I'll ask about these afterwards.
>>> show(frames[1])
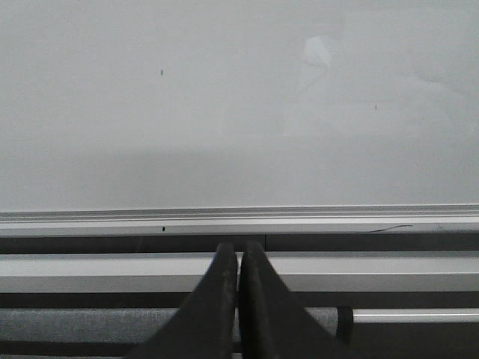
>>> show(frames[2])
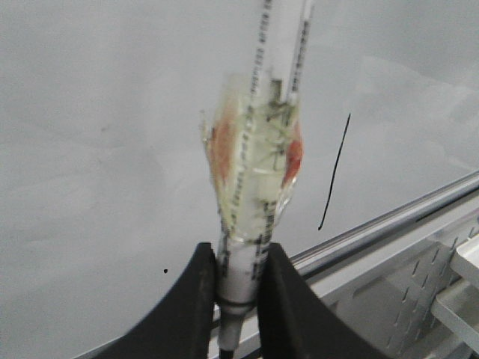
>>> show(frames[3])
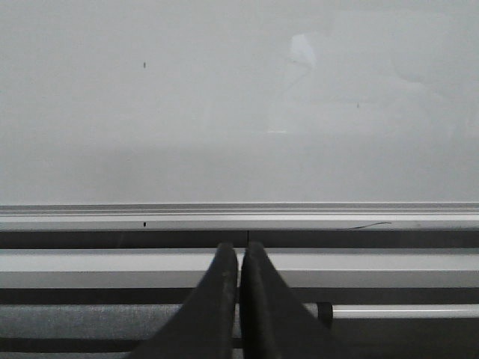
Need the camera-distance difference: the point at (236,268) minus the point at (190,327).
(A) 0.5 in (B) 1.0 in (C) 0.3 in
B
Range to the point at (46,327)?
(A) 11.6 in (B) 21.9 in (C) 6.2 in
A
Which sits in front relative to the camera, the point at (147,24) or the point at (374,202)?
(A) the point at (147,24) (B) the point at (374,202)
A
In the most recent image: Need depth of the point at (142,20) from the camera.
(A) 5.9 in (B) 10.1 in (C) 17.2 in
B
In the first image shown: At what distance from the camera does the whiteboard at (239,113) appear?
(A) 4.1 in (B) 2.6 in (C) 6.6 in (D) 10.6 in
D
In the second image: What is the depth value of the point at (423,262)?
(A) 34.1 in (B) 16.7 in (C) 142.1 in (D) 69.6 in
B
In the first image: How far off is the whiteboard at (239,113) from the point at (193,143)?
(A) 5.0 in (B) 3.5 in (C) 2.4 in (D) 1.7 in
D
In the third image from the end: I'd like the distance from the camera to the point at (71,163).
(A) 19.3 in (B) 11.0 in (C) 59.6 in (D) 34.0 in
B
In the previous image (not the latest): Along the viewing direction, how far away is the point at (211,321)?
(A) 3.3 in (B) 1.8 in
A
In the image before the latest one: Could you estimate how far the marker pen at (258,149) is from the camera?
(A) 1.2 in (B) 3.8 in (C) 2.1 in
B
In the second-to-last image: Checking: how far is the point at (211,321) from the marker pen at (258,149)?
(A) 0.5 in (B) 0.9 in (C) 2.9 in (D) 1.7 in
D
